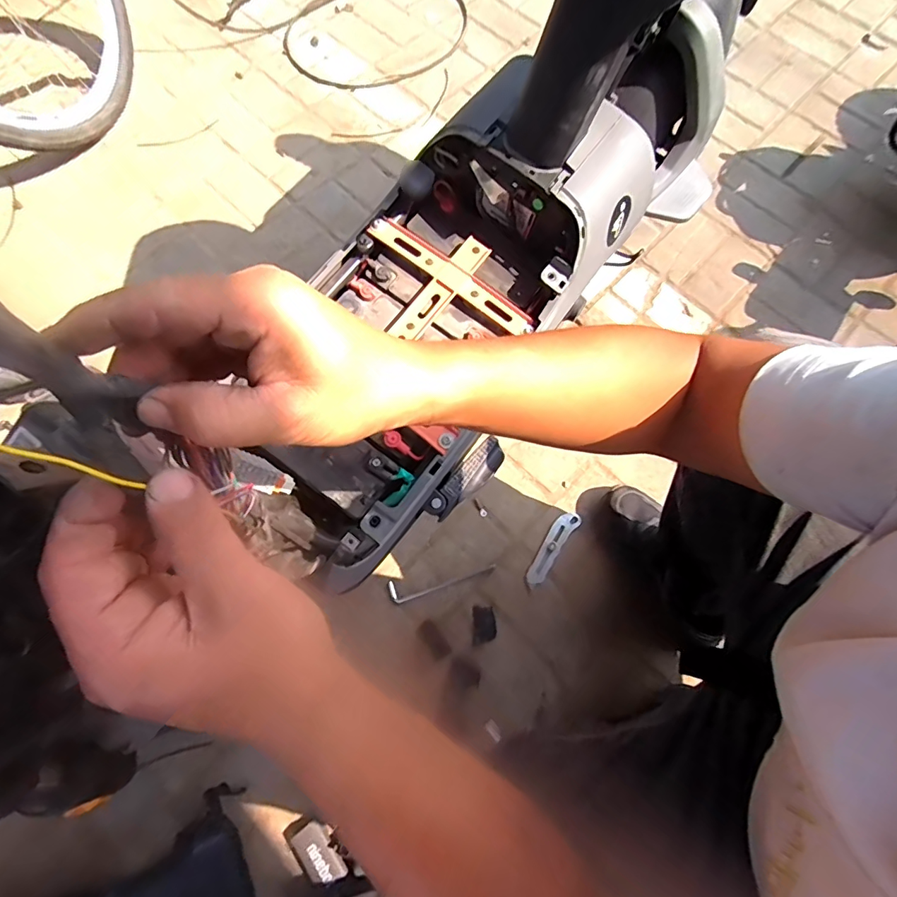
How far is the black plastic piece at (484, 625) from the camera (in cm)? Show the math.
Opposite edges: (484, 606), (484, 644)
True size across the view: about 5.9 cm
Size in pixels = 644 - 606 = 38 px
Focal length: about 470 px
Distance = focal length * true size / size in pixels = 470 * 5.9 / 38 = 73.0 cm
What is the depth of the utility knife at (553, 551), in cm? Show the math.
Opposite edges: (574, 512), (527, 585)
True size across the view: about 14.0 cm
Size in pixels = sqrt((574 - 527)^2 + (585 - 512)^2) = 87 px
Distance = focal length * true size / size in pixels = 470 * 14.0 / 87 = 75.6 cm
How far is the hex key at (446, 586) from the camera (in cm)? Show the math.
Opposite edges: (386, 589), (491, 573)
True size across the view: about 17.1 cm
Size in pixels = sqrt((491 - 386)^2 + (589 - 573)^2) = 106 px
Distance = focal length * true size / size in pixels = 470 * 17.1 / 106 = 75.8 cm
